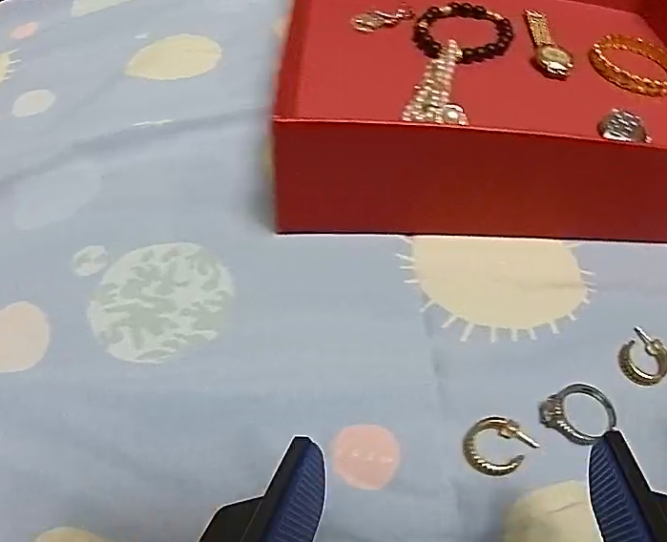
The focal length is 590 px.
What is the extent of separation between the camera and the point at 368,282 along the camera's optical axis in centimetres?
19.7

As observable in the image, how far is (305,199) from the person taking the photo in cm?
19.7

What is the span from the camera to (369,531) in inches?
5.68

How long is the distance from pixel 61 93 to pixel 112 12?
0.289ft

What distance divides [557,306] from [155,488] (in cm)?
14.1

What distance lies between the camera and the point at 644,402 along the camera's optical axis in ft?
0.55

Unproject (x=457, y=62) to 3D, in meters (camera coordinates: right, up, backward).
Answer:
(0.061, 0.109, -0.291)

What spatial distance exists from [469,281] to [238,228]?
0.09 m

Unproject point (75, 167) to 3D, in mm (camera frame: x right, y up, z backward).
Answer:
(-113, 45, -236)

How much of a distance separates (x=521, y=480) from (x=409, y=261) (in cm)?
8.4

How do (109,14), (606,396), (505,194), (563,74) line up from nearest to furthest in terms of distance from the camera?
(606,396), (505,194), (563,74), (109,14)

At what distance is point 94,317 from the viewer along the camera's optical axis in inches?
7.41

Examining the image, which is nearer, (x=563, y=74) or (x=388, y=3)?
(x=563, y=74)

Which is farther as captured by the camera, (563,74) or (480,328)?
(563,74)

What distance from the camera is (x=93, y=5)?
337 millimetres

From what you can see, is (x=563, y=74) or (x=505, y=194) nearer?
(x=505, y=194)

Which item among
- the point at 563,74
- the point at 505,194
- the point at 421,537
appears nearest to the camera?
the point at 421,537

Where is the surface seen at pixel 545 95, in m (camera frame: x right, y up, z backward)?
(0.104, 0.090, -0.276)

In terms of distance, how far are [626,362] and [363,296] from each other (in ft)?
0.29

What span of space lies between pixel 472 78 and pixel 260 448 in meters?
0.21

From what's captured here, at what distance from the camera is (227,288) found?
0.20 meters

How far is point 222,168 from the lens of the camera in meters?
0.23

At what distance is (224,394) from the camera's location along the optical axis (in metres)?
0.17
